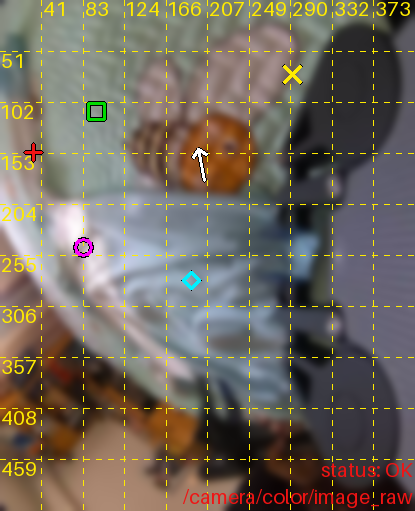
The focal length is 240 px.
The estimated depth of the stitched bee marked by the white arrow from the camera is 6.2 in.
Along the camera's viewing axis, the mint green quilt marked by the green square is 7.1 in out.
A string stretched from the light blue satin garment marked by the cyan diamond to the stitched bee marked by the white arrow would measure 5.3 in.
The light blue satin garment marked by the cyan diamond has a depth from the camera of 9.7 in.
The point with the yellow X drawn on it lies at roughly 3.9 in from the camera.
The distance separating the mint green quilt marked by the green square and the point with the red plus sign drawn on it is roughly 8.4 in.
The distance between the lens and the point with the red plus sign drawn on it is 11.4 in.
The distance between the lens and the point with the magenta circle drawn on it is 14.7 in.
